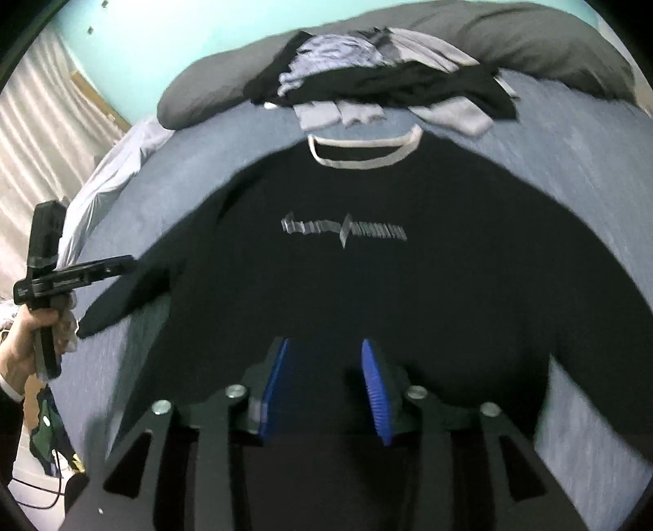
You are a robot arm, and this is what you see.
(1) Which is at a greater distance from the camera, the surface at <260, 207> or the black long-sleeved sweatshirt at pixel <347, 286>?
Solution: The surface at <260, 207> sits farther back.
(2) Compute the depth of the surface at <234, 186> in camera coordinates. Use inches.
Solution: It's roughly 13.0 inches from the lens.
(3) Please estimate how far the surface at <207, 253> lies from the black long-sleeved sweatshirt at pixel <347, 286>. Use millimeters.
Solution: About 186 millimeters apart.
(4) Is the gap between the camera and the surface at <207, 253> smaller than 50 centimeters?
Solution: yep
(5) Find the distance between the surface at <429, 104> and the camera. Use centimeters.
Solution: About 31.2 centimeters from the camera.
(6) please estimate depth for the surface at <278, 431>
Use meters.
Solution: The depth is 0.168 meters.
